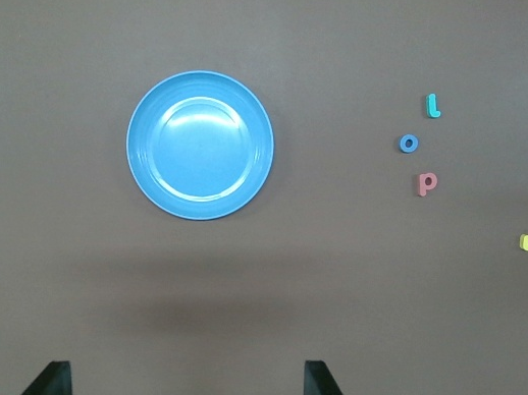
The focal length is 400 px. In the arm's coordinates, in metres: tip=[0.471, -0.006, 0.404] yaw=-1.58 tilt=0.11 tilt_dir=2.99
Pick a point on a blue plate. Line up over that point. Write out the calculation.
Blue plate: pixel (200, 145)
Going straight down, the gripper lands at: (211, 210)
Offset right in the picture ≈ -0.014 m
Offset up in the picture ≈ 0.089 m
Picture right, in the arm's axes = (cos(yaw), sin(yaw)) = (cos(-1.58), sin(-1.58)) = (-0.009, -1.000)
Picture up, in the arm's axes = (-sin(yaw), cos(yaw)) = (1.000, -0.009)
Move = offset right × picture right + offset up × picture up = -0.014 × (-0.009, -1.000) + 0.089 × (1.000, -0.009) = (0.089, 0.013) m
Goal = tip + move = (0.471, -0.006) + (0.089, 0.013) = (0.560, 0.007) m
Length of the move = √(0.089² + 0.013²) = 0.090 m
Lined up before moving (within 0.02 m)? 0.090 ≥ 0.02, so no
